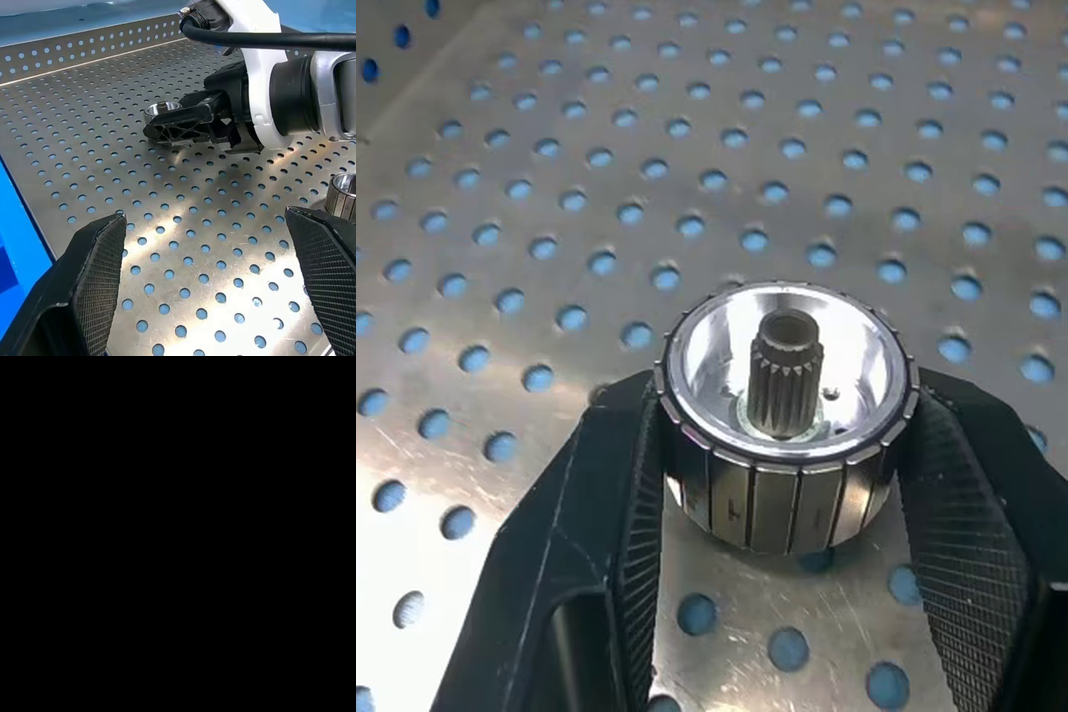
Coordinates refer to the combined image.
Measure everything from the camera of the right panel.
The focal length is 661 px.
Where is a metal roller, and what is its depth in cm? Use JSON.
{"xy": [785, 415], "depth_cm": 9.0}
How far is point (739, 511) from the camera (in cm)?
9.0
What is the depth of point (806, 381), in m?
0.087
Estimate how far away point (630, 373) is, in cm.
14.1
